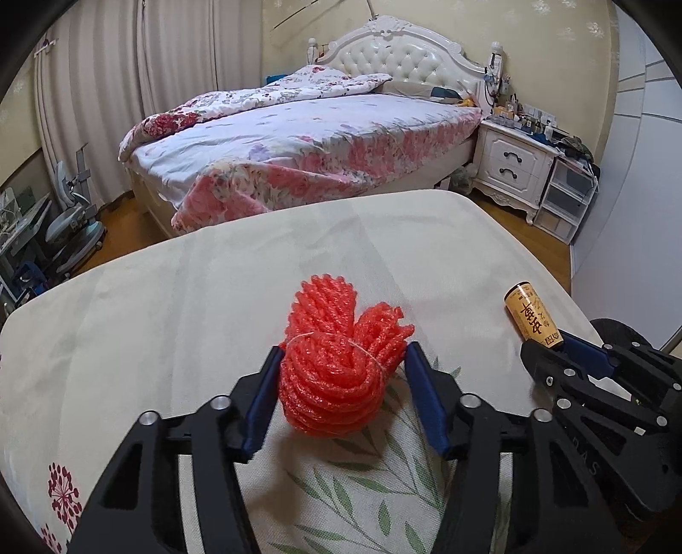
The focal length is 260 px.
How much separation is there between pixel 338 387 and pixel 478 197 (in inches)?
74.19

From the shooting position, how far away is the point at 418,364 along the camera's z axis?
0.316 feet

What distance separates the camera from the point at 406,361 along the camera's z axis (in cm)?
10.8

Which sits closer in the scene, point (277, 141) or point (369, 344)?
point (369, 344)

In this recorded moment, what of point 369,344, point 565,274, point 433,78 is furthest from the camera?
point 433,78

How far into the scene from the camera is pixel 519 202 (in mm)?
1383

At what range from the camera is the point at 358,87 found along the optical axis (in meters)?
1.34

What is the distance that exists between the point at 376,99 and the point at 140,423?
4.974 feet

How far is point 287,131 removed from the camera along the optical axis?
0.53m

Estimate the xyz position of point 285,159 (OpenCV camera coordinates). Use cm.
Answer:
(-11.4, -24.4, 45.3)

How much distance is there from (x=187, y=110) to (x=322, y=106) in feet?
3.26

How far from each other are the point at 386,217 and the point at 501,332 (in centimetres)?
14.5

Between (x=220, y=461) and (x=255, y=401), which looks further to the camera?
(x=255, y=401)

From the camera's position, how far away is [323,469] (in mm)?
101

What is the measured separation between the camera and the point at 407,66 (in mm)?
1503

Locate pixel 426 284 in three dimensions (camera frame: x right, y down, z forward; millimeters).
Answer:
(58, -1, 180)

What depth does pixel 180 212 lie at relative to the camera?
31.7cm

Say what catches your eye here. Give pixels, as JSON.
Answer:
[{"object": "red net", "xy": [341, 362]}]
